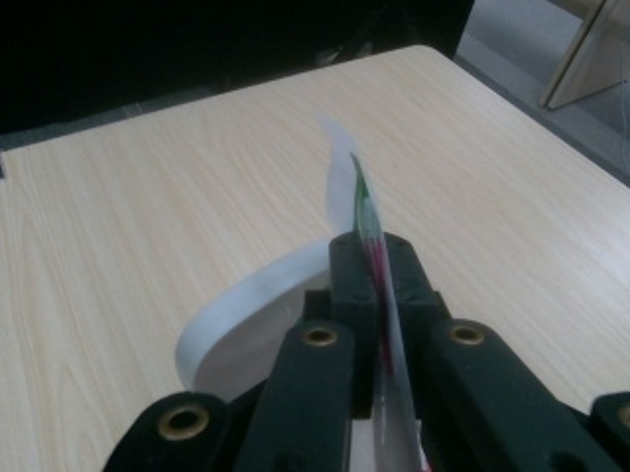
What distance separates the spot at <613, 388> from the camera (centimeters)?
30.0 centimetres
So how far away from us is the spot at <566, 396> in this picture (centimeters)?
29.5 centimetres
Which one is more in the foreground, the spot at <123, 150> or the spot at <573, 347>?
the spot at <573, 347>
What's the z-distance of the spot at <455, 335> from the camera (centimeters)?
6.9 centimetres
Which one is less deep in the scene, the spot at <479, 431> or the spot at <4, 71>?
the spot at <479, 431>
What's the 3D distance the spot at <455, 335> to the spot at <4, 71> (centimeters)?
101.6 centimetres
